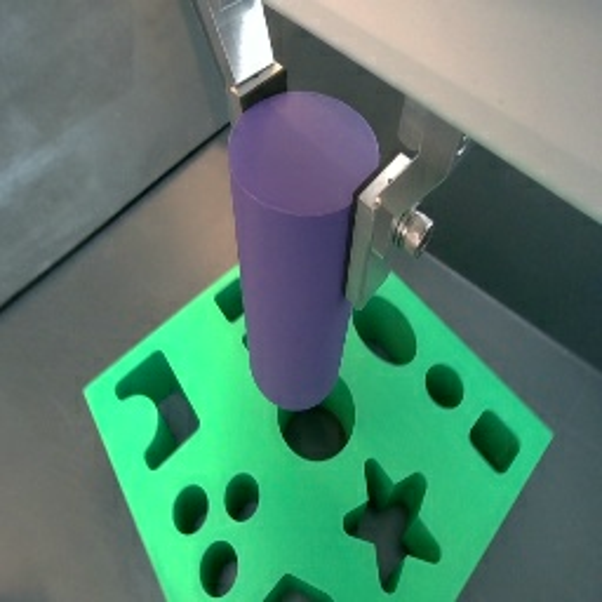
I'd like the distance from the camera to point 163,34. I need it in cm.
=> ~44.8 centimeters
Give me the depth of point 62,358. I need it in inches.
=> ~13.0 inches
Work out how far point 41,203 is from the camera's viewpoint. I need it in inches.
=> ~14.7 inches
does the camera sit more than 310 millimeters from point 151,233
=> Yes
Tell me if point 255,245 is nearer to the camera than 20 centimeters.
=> Yes
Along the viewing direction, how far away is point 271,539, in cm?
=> ~21.3 centimeters
